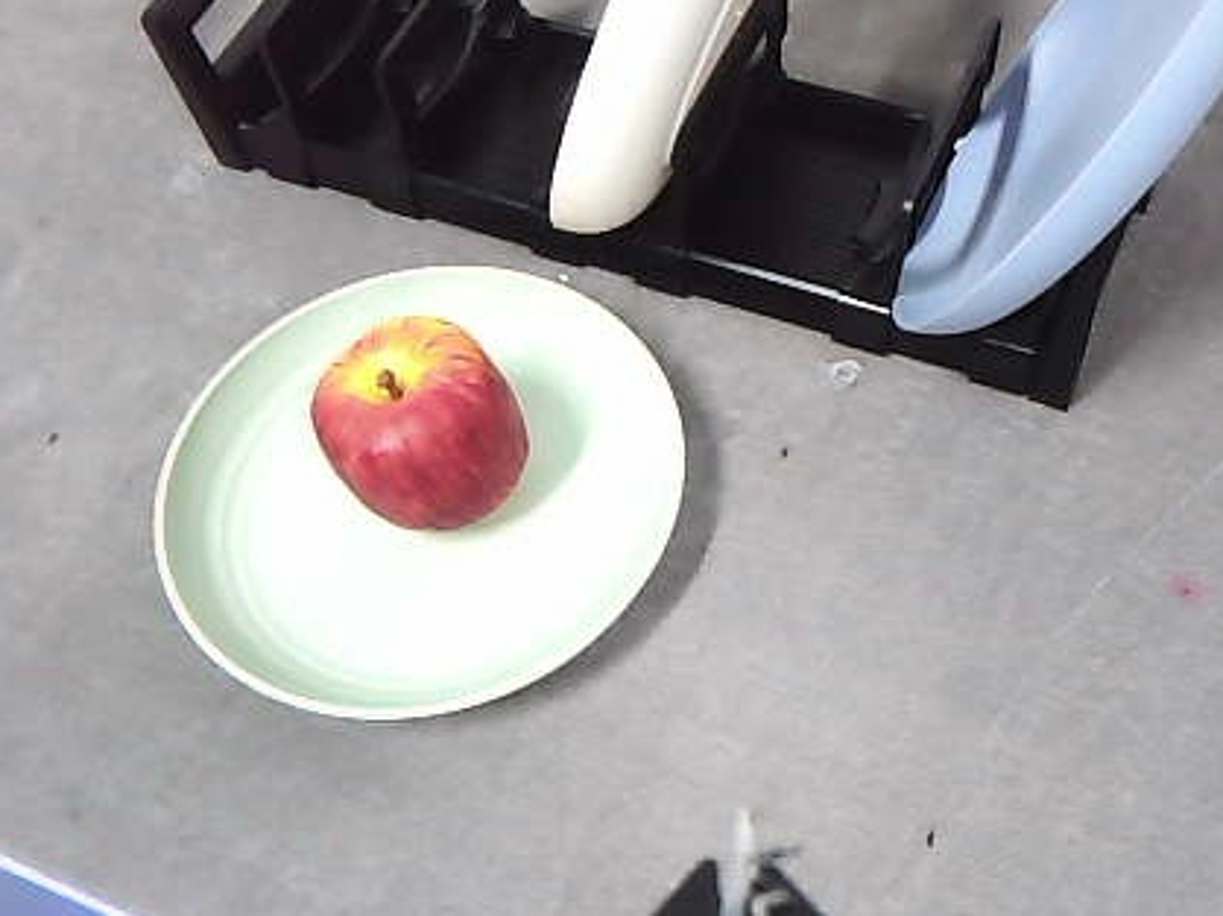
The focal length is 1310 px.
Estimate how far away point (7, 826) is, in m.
0.468
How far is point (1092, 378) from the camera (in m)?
0.521
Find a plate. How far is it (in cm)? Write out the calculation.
Position in the image: (513, 542)
Edge pixels: (161, 580), (680, 407)
Span in the image = √((680 − 161)² + (580 − 407)²) = 547 px
Real span ≈ 20.0 cm
Depth = focal length × real span ÷ span in the image = 1310 × 20.0 ÷ 547 = 47.9 cm
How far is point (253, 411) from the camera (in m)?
0.521
